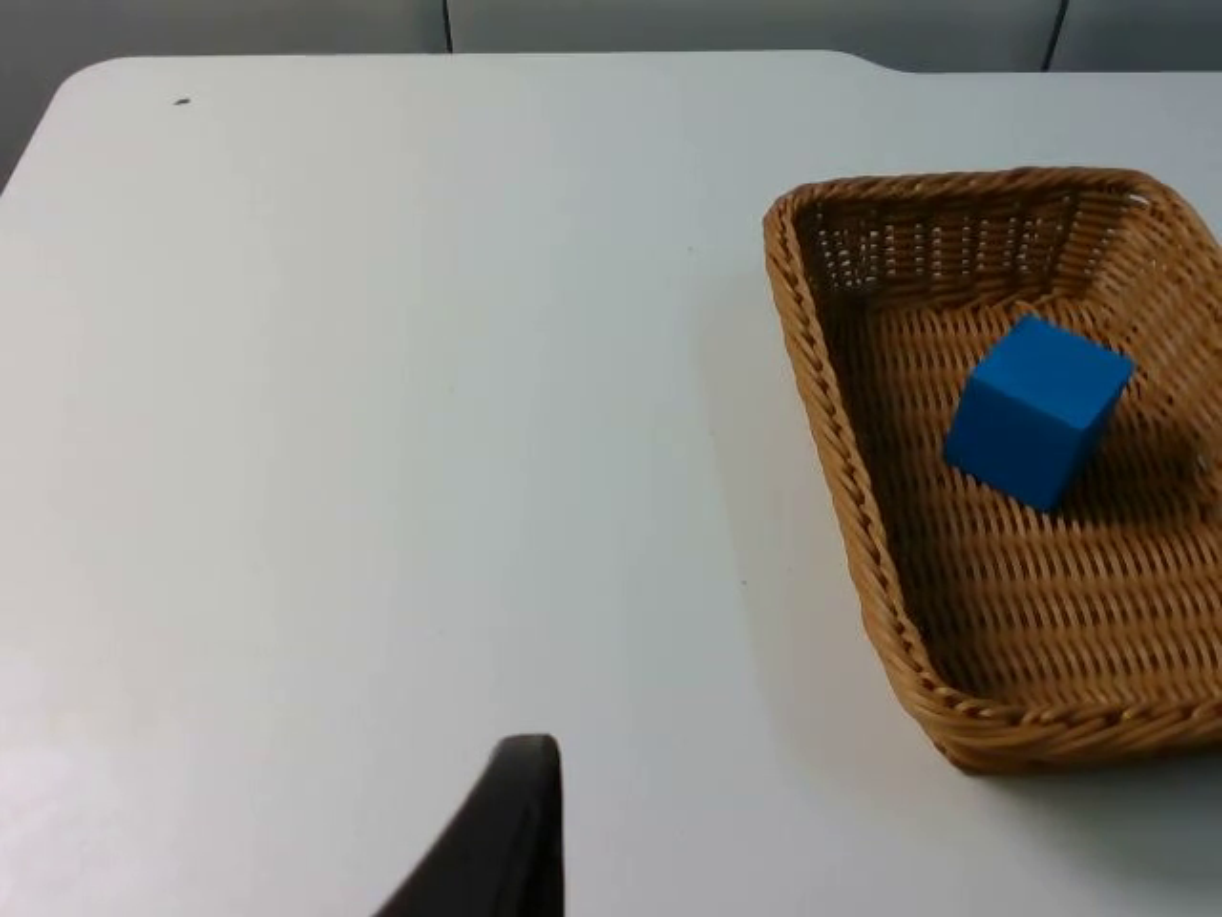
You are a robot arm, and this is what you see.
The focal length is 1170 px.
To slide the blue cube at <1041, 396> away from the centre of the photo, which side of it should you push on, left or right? left
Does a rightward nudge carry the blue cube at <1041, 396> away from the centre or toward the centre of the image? away from the centre
